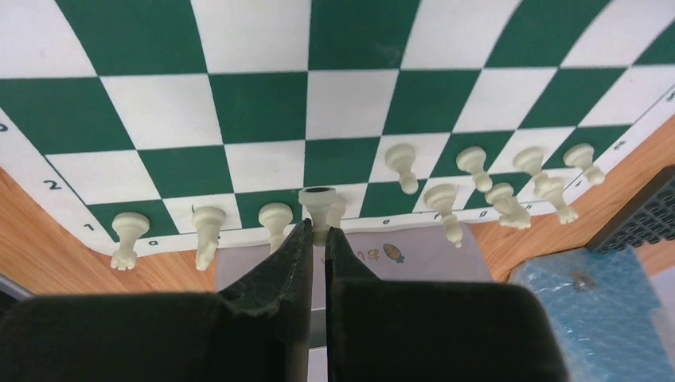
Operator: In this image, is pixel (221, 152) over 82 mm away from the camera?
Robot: Yep.
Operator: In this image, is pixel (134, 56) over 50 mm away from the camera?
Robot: Yep.
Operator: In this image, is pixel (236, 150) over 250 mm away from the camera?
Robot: Nope.
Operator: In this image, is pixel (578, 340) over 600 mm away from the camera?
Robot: Nope.
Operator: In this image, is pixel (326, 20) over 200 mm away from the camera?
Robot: Nope.
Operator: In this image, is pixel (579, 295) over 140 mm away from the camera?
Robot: Yep.
